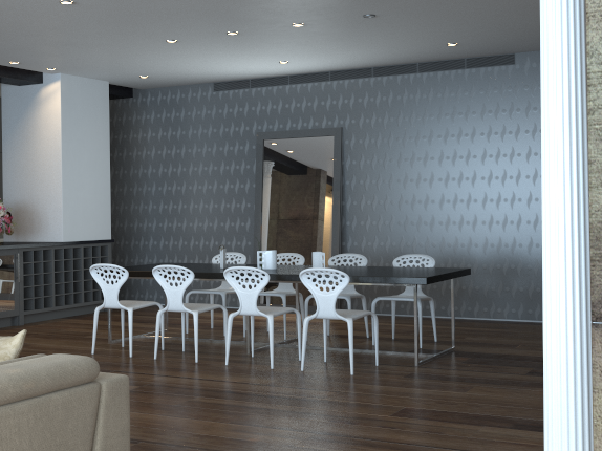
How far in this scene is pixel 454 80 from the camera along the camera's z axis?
10.8m

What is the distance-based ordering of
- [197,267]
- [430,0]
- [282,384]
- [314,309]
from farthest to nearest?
[314,309] → [197,267] → [430,0] → [282,384]

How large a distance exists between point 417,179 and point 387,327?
1942 millimetres

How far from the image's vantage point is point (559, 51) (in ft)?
10.3

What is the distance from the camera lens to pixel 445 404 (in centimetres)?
617

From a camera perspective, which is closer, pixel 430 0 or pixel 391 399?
pixel 391 399

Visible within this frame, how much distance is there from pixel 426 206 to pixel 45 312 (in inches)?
186

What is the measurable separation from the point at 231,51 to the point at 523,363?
4520mm

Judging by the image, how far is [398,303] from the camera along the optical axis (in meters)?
11.2

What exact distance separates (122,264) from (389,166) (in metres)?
4.23

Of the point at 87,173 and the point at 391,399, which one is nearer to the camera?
the point at 391,399

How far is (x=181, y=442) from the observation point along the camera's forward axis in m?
5.20

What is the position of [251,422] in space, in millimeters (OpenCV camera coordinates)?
(-305, 1196, 5679)

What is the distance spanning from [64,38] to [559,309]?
6.92 meters

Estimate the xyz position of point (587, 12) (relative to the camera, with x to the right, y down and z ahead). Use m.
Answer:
(0.70, -0.52, 2.31)

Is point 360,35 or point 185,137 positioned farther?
point 185,137

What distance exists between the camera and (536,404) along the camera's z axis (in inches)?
242

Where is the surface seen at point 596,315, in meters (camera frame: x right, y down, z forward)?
(0.72, 0.22, 2.32)

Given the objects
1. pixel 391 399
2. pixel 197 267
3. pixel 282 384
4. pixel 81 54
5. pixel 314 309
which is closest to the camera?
pixel 391 399

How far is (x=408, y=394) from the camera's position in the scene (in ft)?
21.3

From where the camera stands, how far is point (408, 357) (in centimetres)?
811

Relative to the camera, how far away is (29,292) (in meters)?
10.8

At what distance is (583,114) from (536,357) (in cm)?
525
